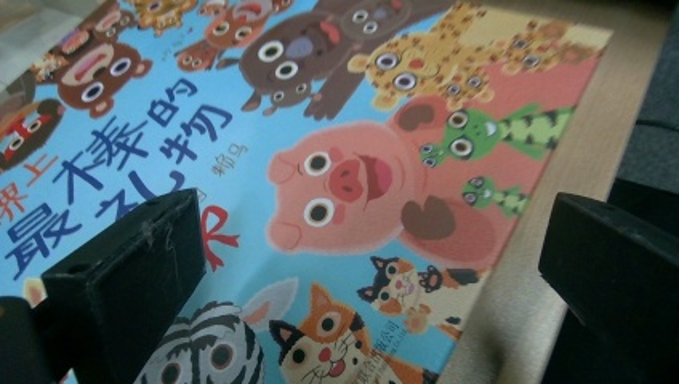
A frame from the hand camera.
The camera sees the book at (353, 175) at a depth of 5.5in.
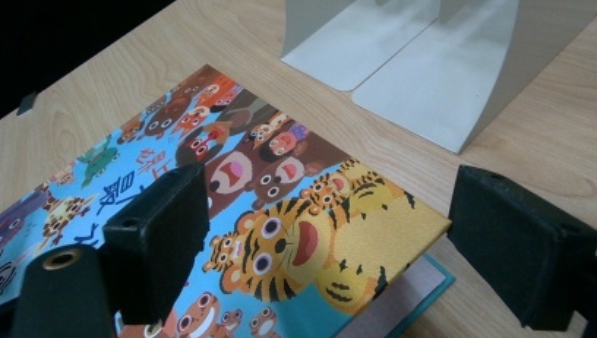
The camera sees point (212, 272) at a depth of 6.1in.
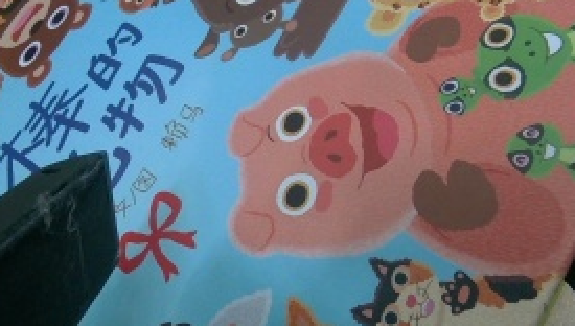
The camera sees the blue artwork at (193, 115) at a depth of 4.7in.
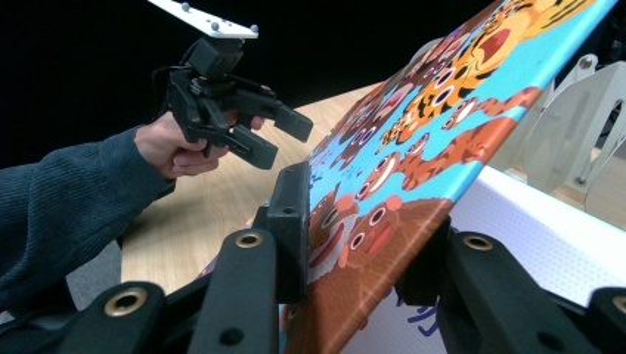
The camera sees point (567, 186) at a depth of 14.7in.
